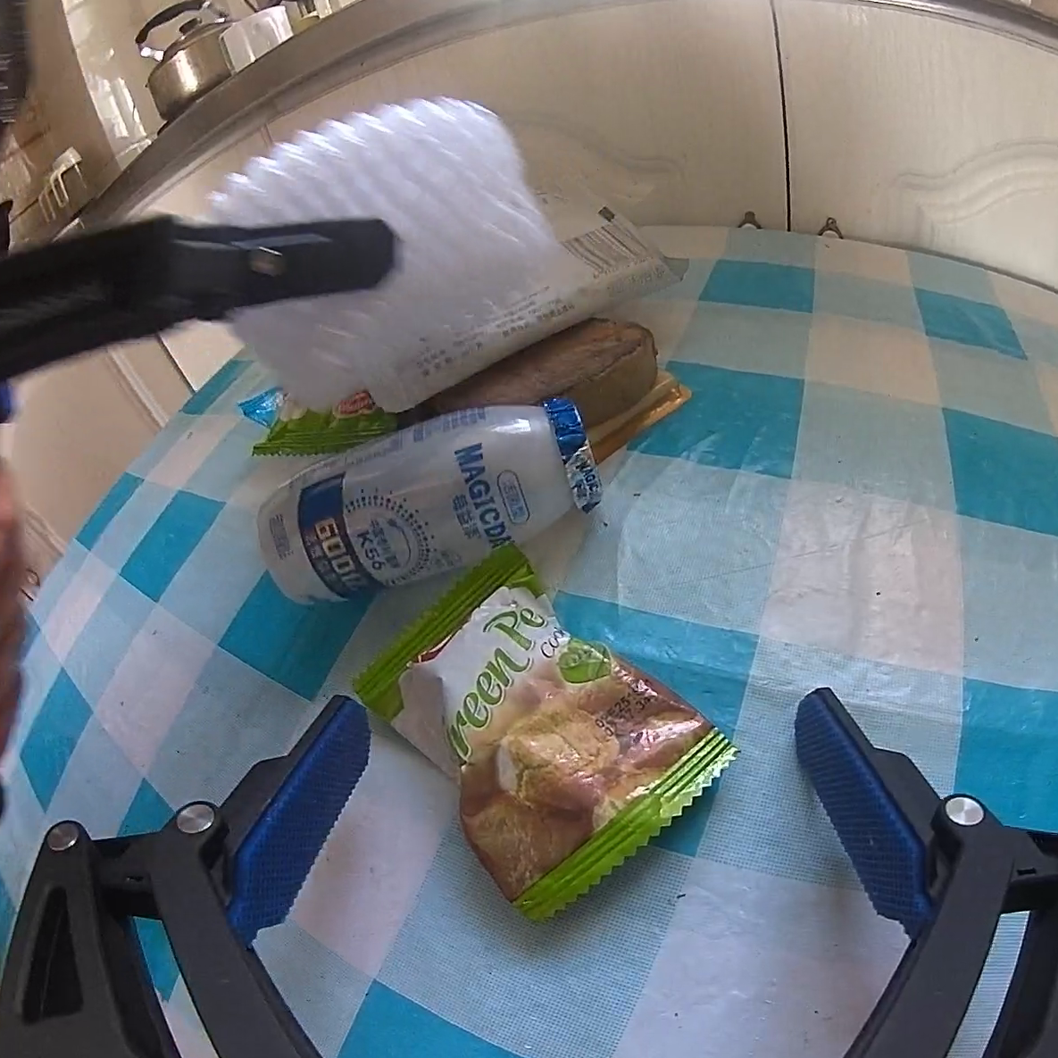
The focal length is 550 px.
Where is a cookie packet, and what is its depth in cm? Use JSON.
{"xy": [570, 753], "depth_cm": 10.3}
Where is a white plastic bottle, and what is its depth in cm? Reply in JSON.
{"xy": [416, 503], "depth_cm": 13.3}
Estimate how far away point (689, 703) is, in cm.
12.5
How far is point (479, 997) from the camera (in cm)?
8.7
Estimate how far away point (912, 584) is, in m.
0.13
